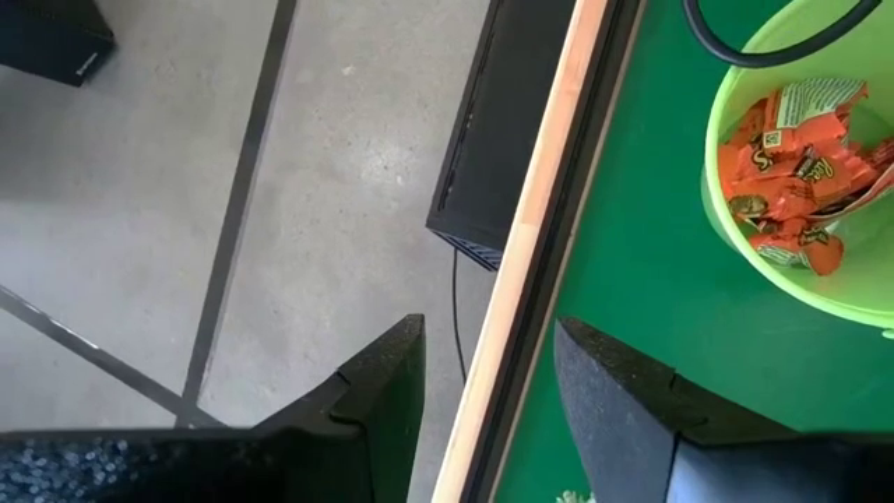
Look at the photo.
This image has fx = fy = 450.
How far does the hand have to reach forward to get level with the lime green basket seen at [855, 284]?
Around 4.8 inches to go.

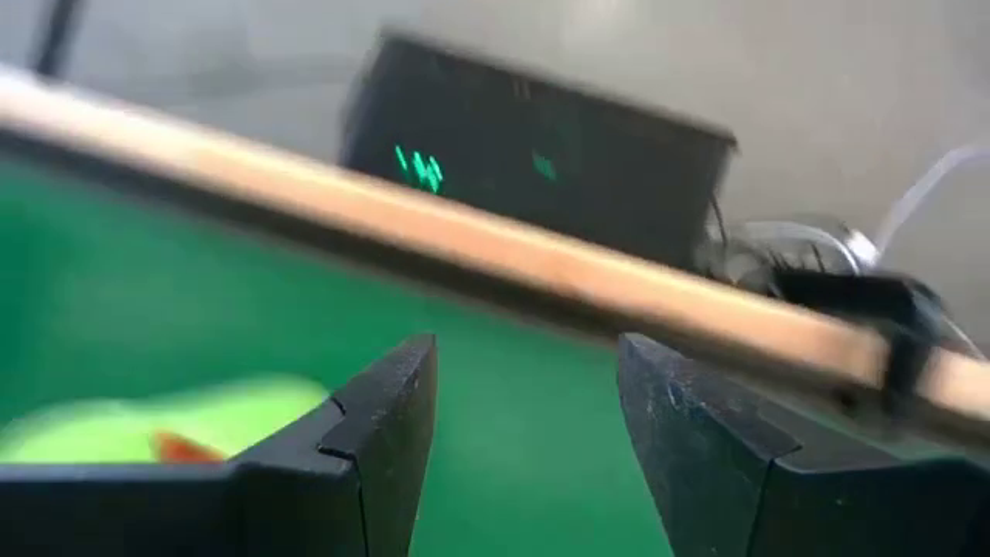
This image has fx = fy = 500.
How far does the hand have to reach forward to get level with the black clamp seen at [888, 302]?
Around 5.0 inches to go.

